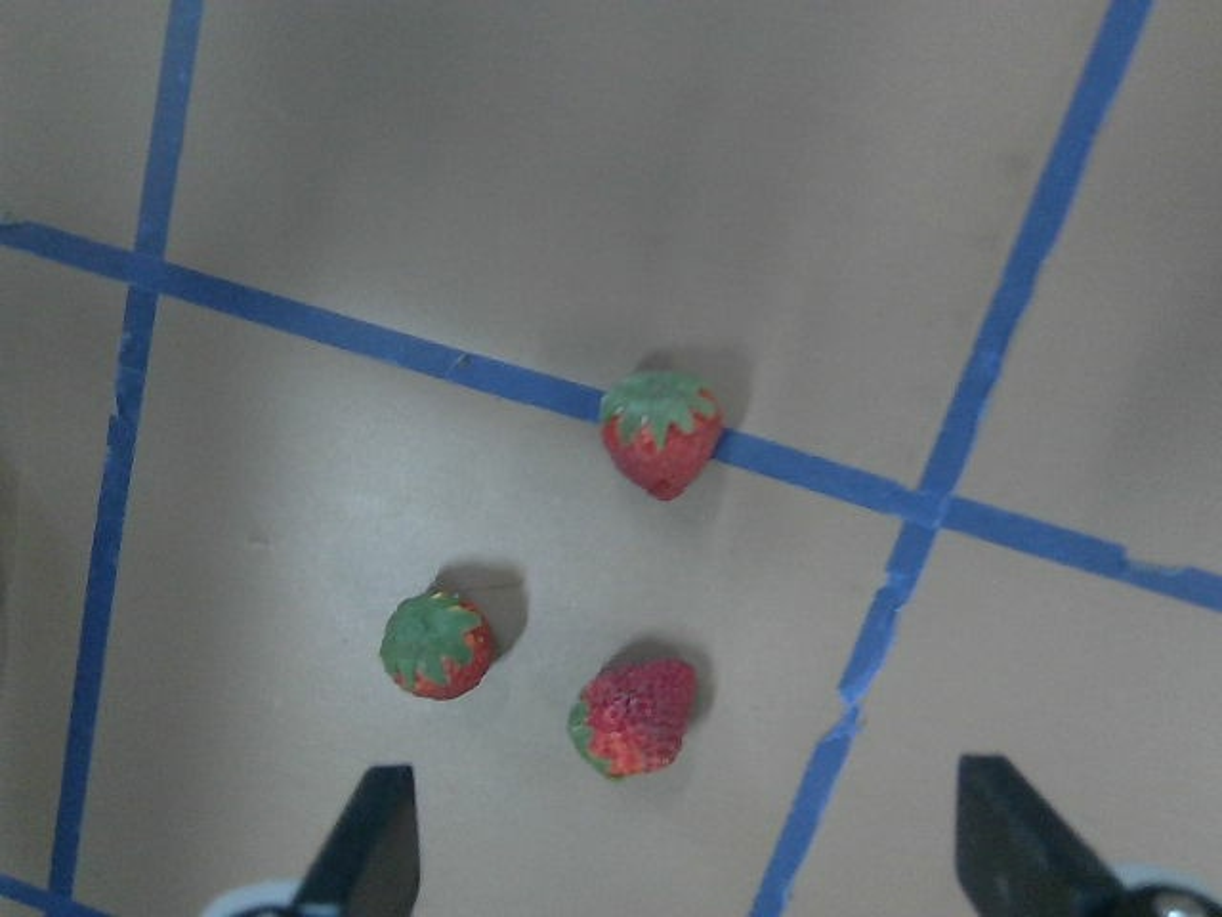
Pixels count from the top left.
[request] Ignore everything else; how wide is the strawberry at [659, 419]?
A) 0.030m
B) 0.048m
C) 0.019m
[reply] A
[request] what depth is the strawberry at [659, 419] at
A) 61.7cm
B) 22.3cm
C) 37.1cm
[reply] B
